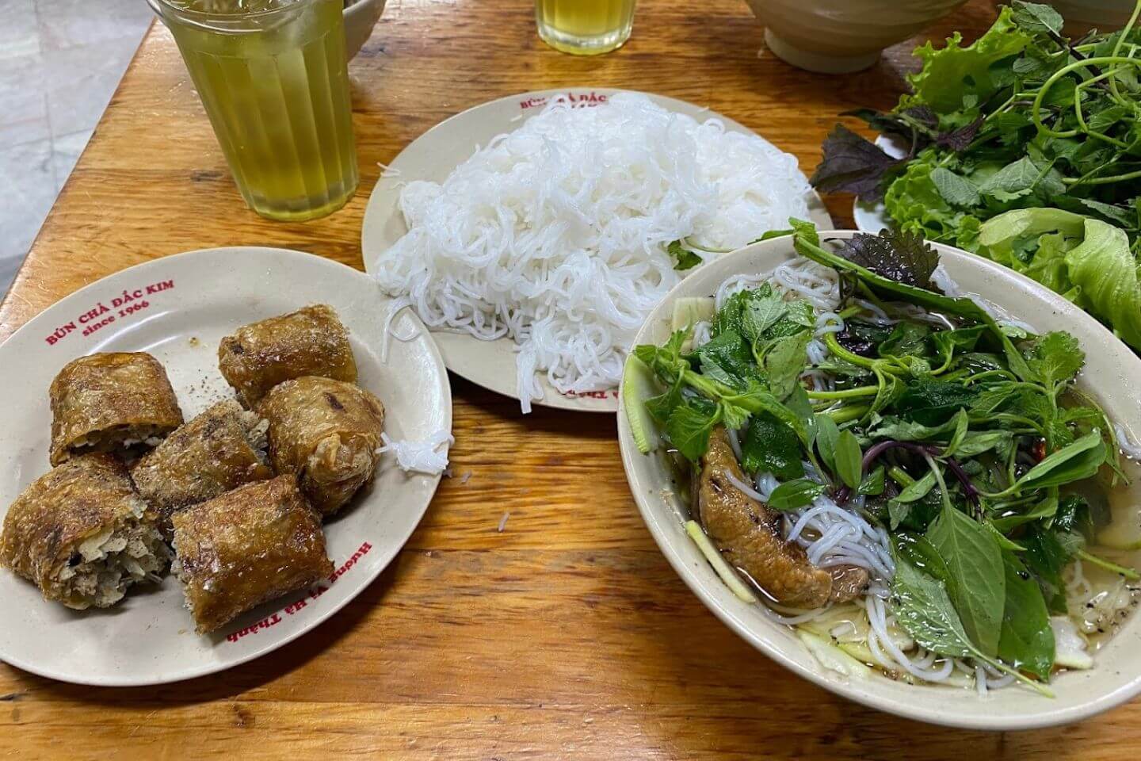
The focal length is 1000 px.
The estimated depth of the white ceramic plate at pixel column 440, row 166 from the camera is 53.5 centimetres.
From the lens, the grilled pork slice at pixel column 764, row 537 is about 33.4 centimetres away.
The plate of rice noodles at pixel column 567, row 228 is at a depth of 48.4 centimetres.
The estimated depth of the crispy golden wrapper at pixel column 246, row 550 from the camera is 36.6 centimetres.
From the viewpoint of this photo, the minced filling inside roll at pixel column 112, row 564 is 37.6 centimetres away.
From where the picture was taken, the green leafy vegetable at pixel column 972, row 575 is about 32.1 centimetres away.
Of the spot at pixel column 422, row 161 and the spot at pixel column 568, row 396, the more distant from the viewpoint is the spot at pixel column 422, row 161.
As the crow flies, the plate of rice noodles at pixel column 567, row 228 to the minced filling inside roll at pixel column 112, row 564 is 24.8 centimetres.
